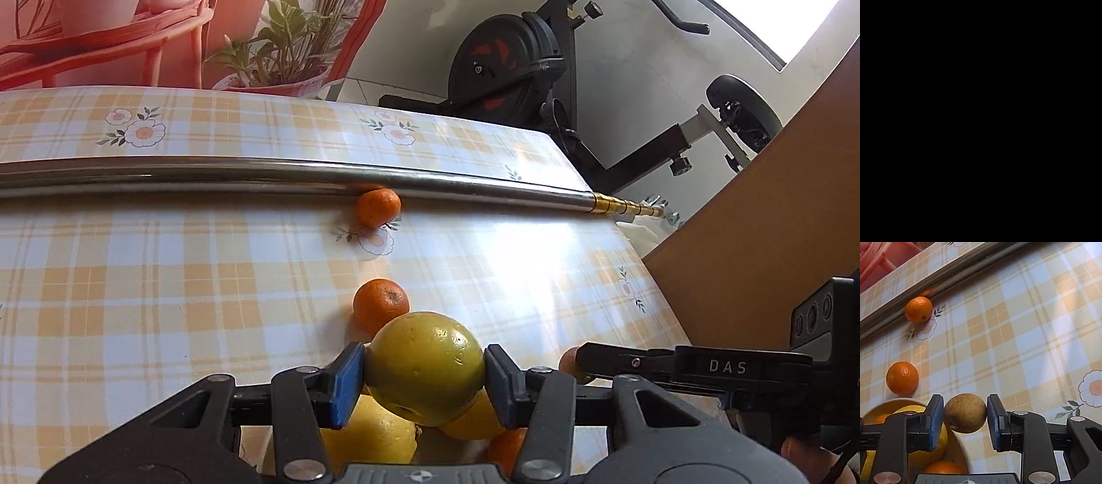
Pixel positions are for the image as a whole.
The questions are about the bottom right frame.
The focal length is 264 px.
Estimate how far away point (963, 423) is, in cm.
12.9
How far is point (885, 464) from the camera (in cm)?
6.3
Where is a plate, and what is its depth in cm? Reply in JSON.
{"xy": [958, 442], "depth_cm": 19.5}
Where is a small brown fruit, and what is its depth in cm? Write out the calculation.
Pixel: (965, 413)
Edges: (965, 393), (965, 433)
Size in pixels = 433 - 393 = 40 px
Real size: about 2.1 cm
Distance = focal length * real size / size in pixels = 264 * 2.1 / 40 = 13.9 cm
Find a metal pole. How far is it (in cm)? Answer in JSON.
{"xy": [1012, 242], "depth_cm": 28.5}
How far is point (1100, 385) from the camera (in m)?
0.18
